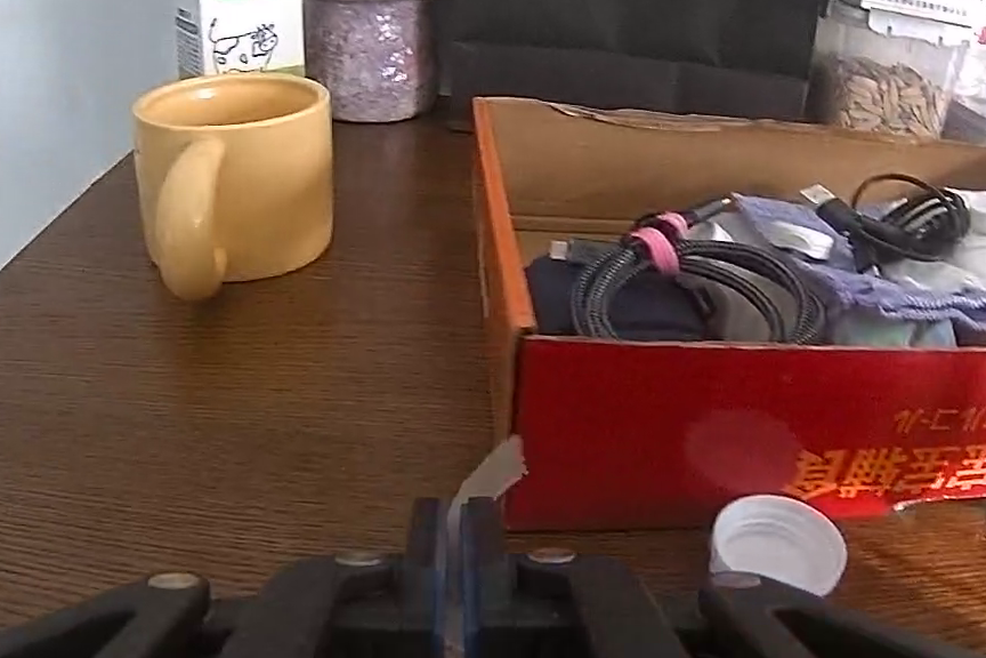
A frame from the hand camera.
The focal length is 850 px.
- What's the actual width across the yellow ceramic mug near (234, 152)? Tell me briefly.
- About 0.090 metres across.
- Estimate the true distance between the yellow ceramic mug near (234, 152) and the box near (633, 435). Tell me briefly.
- Estimated: 0.214 metres.
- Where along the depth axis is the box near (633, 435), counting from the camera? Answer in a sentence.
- I'd say 0.232 metres.
